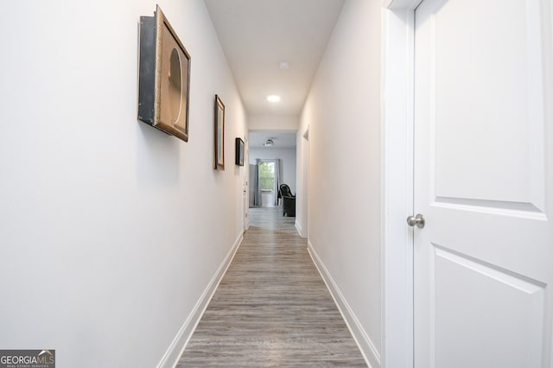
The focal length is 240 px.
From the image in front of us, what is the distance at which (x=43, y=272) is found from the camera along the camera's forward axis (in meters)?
0.59

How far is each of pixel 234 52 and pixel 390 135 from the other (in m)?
2.26

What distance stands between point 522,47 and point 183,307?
1924 mm

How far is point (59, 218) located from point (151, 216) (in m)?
0.49

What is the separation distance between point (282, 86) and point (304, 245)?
2.57 m

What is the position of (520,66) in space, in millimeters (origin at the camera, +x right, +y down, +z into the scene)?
(696, -336, 681)

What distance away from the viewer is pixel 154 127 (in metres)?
1.04

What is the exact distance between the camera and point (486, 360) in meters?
0.79

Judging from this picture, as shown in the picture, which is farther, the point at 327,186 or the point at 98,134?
the point at 327,186

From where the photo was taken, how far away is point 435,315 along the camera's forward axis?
3.29 ft

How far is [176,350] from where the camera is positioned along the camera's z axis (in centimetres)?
138

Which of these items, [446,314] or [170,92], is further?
[170,92]

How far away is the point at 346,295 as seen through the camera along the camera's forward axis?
6.00 feet

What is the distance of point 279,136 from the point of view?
7477 mm

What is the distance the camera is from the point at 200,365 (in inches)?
53.6

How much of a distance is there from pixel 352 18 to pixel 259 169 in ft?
27.7

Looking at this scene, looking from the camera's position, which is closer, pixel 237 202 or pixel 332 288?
pixel 332 288

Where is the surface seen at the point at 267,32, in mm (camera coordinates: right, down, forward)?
(-89, -1488, 2342)

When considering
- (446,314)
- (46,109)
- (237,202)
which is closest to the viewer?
(46,109)

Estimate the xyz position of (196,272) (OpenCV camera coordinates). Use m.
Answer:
(-0.59, 0.65, 1.75)

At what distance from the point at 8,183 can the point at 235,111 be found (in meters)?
3.21

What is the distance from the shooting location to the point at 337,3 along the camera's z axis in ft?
6.37

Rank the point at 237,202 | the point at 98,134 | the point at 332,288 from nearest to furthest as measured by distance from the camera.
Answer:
the point at 98,134 < the point at 332,288 < the point at 237,202
